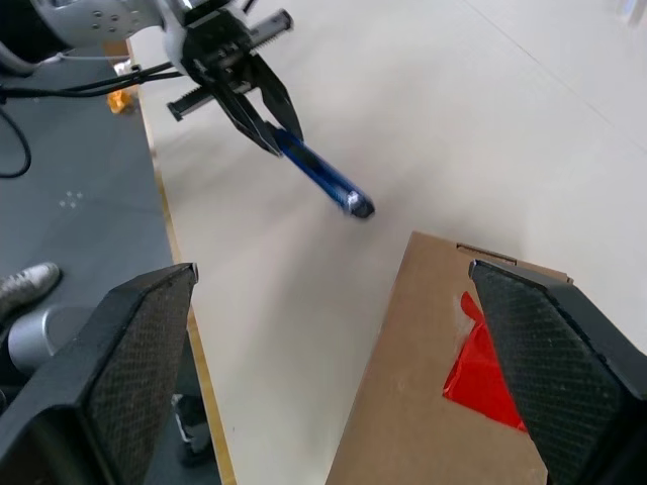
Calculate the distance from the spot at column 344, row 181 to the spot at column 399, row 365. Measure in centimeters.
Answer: Looks like 11.0 cm.
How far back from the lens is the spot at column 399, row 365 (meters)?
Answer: Close to 0.205 m.
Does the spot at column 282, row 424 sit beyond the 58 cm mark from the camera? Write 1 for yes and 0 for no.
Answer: 0
